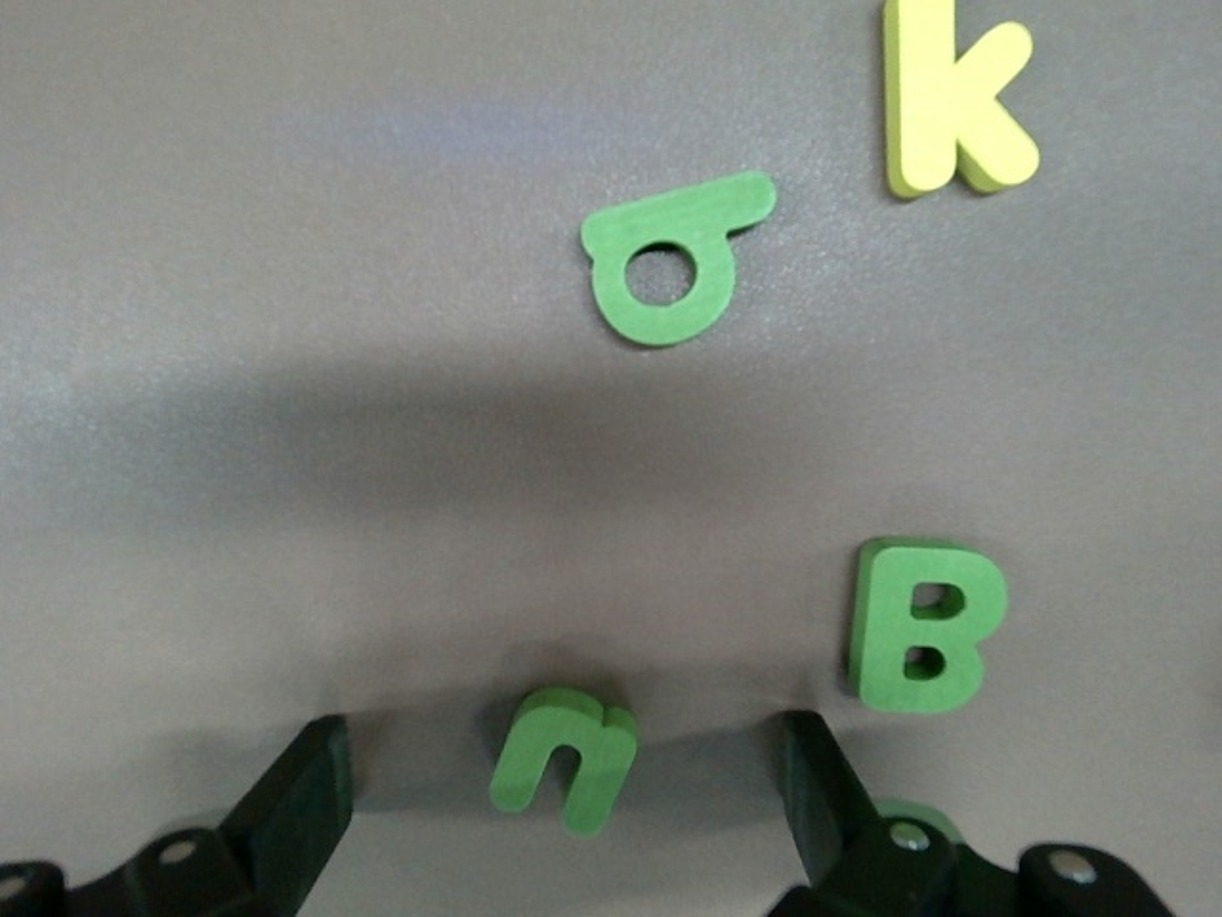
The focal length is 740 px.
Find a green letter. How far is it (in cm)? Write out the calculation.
Pixel: (913, 658)
Edges: (919, 712), (937, 543)
Apparent size = sqrt((937 - 919)^2 + (712 - 543)^2) = 170 px
Actual size ≈ 3.2 cm
Depth = focal length * actual size / apparent size = 740 * 3.2 / 170 = 13.9 cm
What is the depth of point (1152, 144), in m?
0.124
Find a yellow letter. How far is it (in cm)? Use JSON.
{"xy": [948, 123], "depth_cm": 11.8}
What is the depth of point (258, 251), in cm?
12.8
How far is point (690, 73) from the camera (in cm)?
12.3
